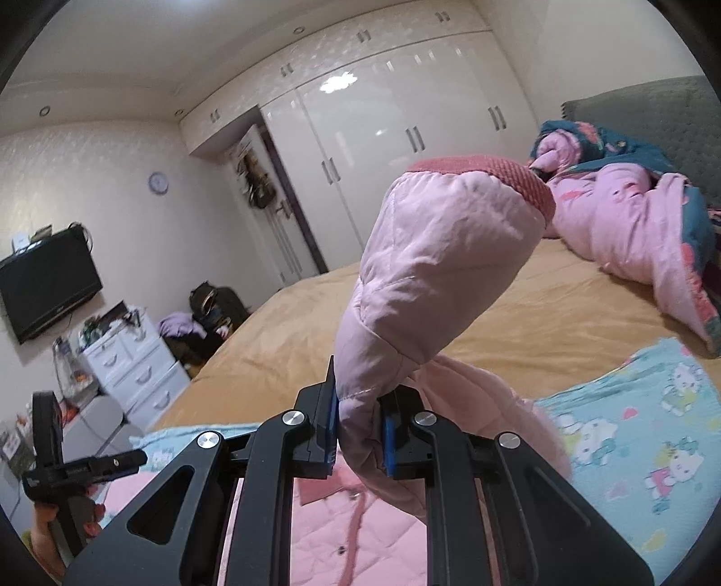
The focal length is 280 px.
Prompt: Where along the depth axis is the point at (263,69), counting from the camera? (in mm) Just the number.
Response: 1869

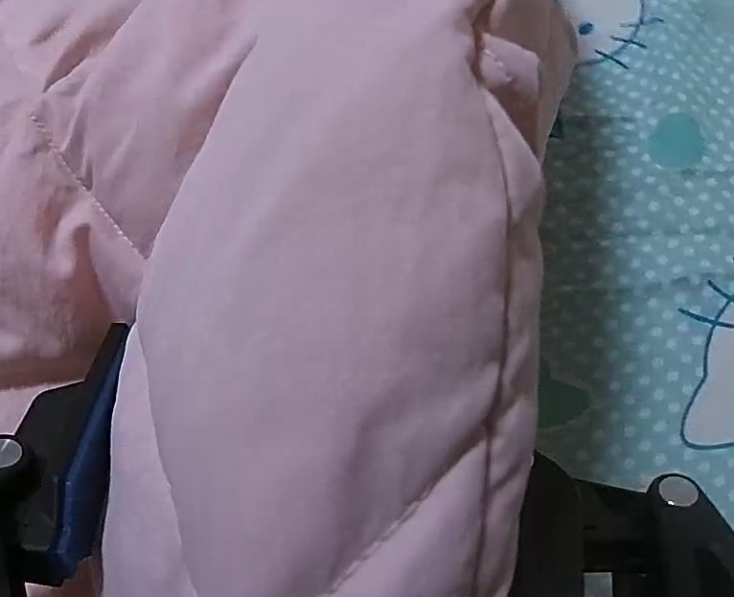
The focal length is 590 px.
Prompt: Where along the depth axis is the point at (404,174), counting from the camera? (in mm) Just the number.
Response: 66

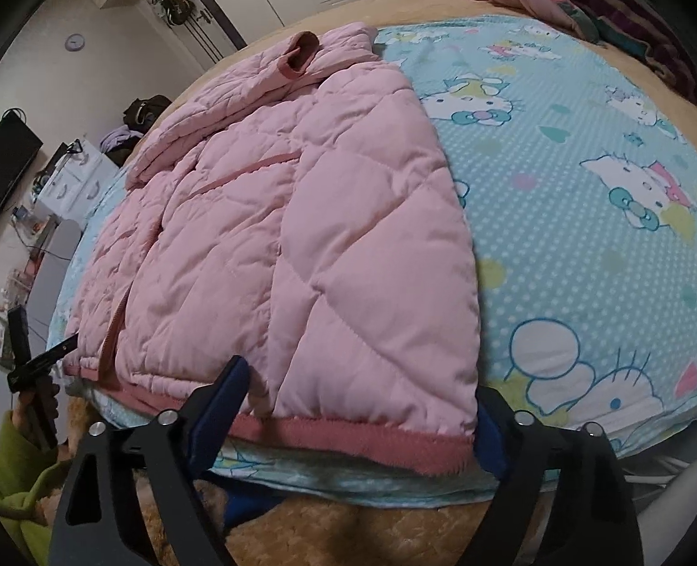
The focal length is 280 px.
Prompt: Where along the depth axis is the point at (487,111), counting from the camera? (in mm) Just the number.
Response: 188

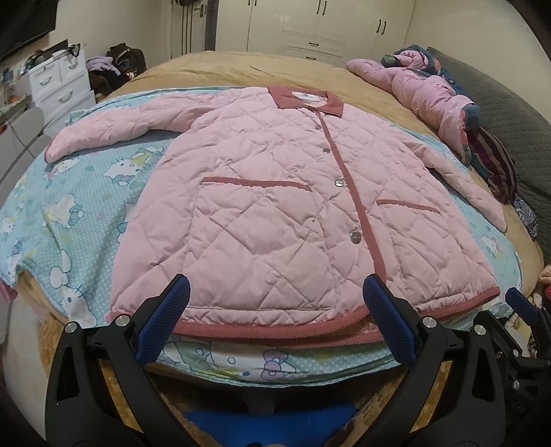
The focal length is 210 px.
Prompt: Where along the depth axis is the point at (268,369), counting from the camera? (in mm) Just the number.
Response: 172

